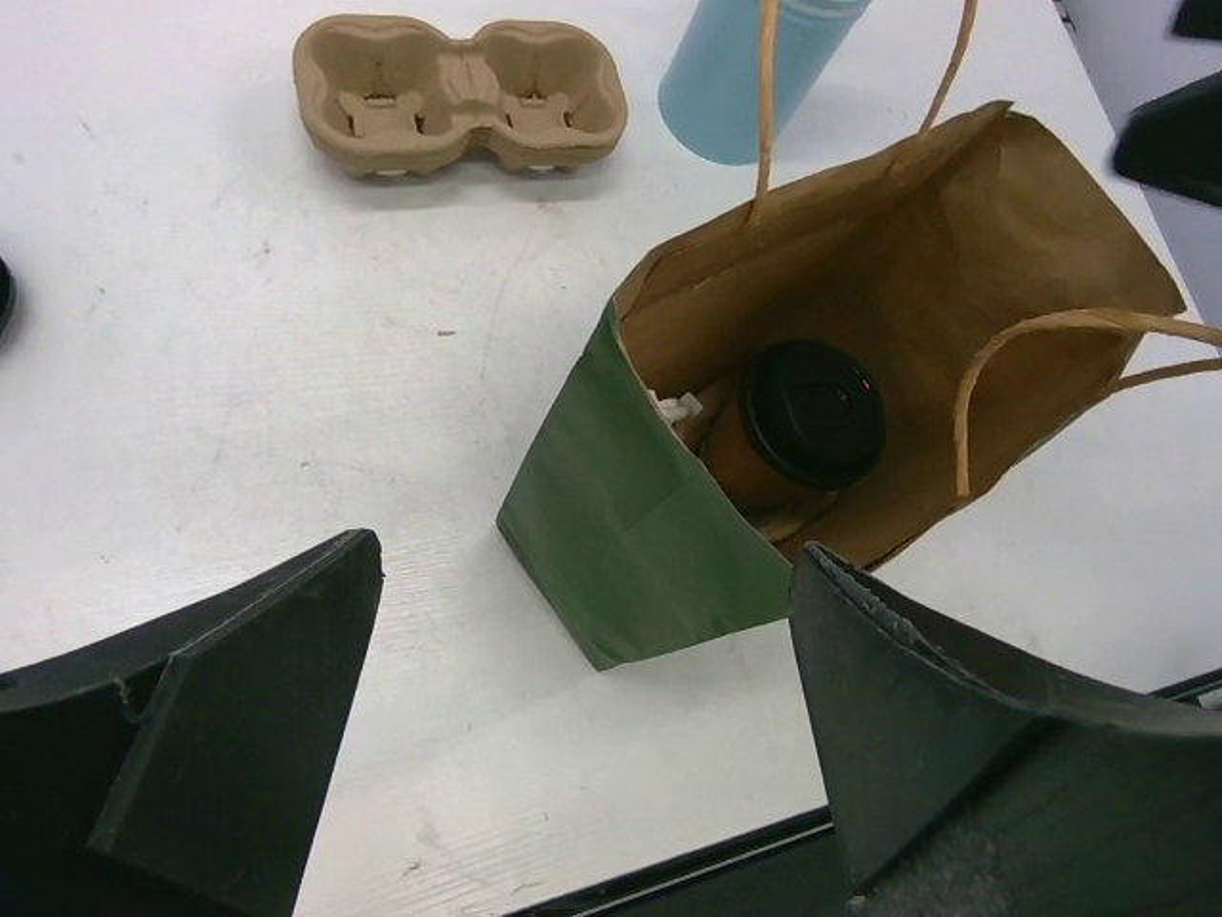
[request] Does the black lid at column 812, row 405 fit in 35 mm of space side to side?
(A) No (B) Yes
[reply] A
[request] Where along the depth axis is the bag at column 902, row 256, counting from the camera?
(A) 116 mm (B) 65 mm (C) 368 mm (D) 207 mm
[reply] C
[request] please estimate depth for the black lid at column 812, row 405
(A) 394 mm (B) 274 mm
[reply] A
